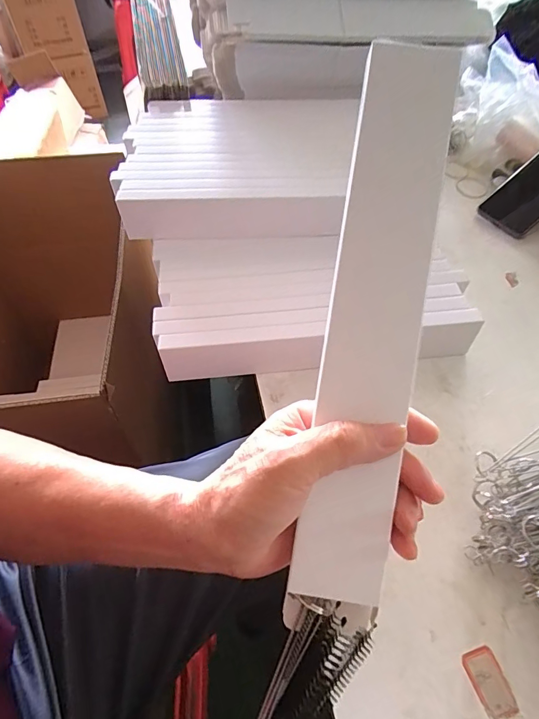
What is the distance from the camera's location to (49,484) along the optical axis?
0.863 ft

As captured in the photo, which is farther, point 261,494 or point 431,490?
point 431,490

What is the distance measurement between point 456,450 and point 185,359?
0.26m

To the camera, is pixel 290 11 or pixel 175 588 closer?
pixel 175 588

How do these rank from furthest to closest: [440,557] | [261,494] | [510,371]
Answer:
[510,371], [440,557], [261,494]

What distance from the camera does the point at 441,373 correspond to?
1.366ft

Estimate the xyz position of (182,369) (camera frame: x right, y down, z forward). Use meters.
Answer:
(-0.085, 0.010, 0.397)

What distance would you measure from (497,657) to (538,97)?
0.71m

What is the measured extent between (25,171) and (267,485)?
3.128 ft

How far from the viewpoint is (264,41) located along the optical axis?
54.1 cm

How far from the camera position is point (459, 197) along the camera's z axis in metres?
0.60

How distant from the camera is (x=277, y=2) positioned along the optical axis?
521 millimetres

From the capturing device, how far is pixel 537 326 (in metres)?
0.45

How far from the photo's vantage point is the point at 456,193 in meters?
0.61

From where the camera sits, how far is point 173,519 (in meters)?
0.23

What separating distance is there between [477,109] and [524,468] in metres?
0.57

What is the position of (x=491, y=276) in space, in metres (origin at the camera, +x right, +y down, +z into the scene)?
(0.271, -0.102, 0.499)

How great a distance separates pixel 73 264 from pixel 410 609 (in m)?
1.08

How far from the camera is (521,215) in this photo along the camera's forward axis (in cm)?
53.4

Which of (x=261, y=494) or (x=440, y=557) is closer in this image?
(x=261, y=494)

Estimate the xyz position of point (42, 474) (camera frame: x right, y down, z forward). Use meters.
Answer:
(-0.149, 0.075, 0.268)

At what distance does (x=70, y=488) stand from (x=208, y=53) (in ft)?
2.02

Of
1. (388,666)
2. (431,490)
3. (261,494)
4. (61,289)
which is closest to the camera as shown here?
(261,494)
